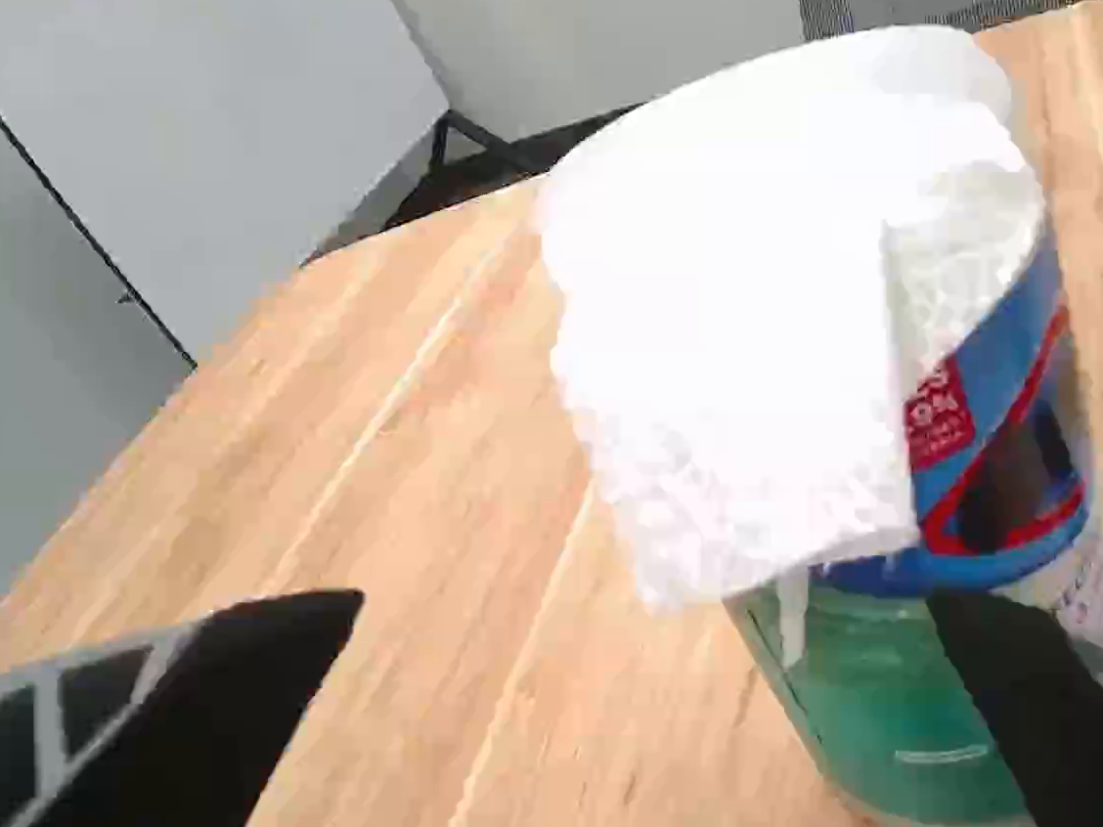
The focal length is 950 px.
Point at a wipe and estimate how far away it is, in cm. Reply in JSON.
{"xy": [776, 243], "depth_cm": 15.8}
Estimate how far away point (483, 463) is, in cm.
54.0
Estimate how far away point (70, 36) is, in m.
1.75
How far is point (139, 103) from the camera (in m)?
1.88
